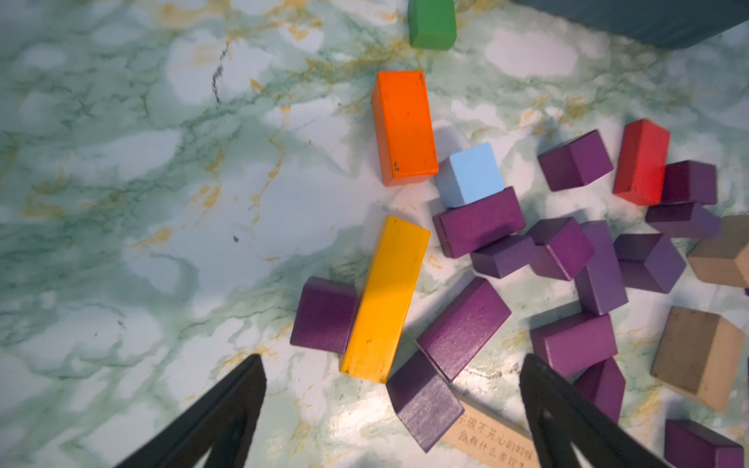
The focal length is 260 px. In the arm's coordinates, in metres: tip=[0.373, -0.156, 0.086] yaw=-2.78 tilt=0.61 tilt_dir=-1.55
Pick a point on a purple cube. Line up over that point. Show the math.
Purple cube: at (324, 314)
Spot straight below the gripper: (363, 321)
Gap right in the picture ≈ -0.022 m
Gap up in the picture ≈ 0.008 m
Picture right, in the arm's axes = (cos(yaw), sin(yaw)) = (cos(-2.78), sin(-2.78)) = (-0.935, -0.354)
Picture up, in the arm's axes = (-sin(yaw), cos(yaw)) = (0.354, -0.935)
Move = gap right × picture right + gap up × picture up = -0.022 × (-0.935, -0.354) + 0.008 × (0.354, -0.935) = (0.023, 0.000) m
New position = tip + move = (0.373, -0.156) + (0.023, 0.000) = (0.396, -0.156) m
Distance to move = √(0.023² + 0.000²) = 0.023 m
Lined up before moving (within 0.02 m)? 0.023 ≥ 0.02, so no
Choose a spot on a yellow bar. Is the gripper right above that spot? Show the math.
Yellow bar: at (384, 299)
Spot straight below the gripper: (363, 321)
Gap right in the picture ≈ 0.013 m
Gap up in the picture ≈ 0.011 m
Picture right, in the arm's axes = (cos(yaw), sin(yaw)) = (cos(-2.78), sin(-2.78)) = (-0.935, -0.354)
Picture up, in the arm's axes = (-sin(yaw), cos(yaw)) = (0.354, -0.935)
Move = gap right × picture right + gap up × picture up = 0.013 × (-0.935, -0.354) + 0.011 × (0.354, -0.935) = (-0.008, -0.015) m
New position = tip + move = (0.373, -0.156) + (-0.008, -0.015) = (0.365, -0.171) m
Distance to move = √((-0.008)² + (-0.015)²) = 0.017 m
Lined up (within 0.02 m)? 0.017 < 0.02, so yes
